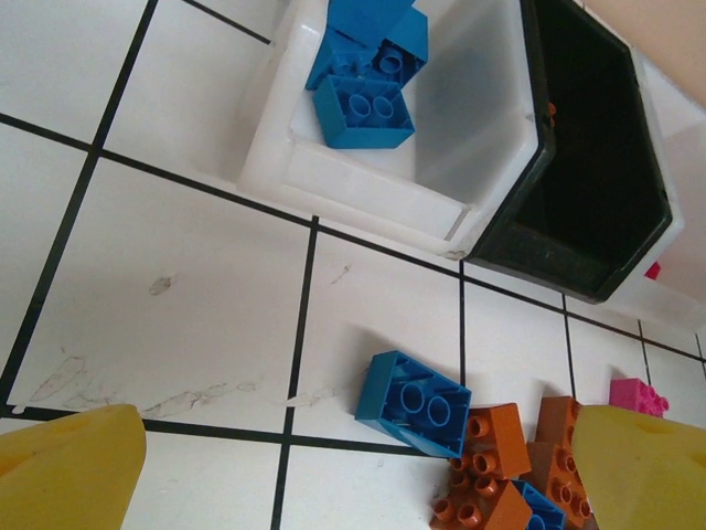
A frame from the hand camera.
Work out how far left or right the blue brick at [414, 403] is from the claw.
A) 2.7 cm left
B) 2.7 cm right
-> B
Along the approach direction, how far must the gripper still advance to reach the blue brick at [414, 403]?
A) 8.1 cm
B) 5.6 cm
C) 11.6 cm
-> A
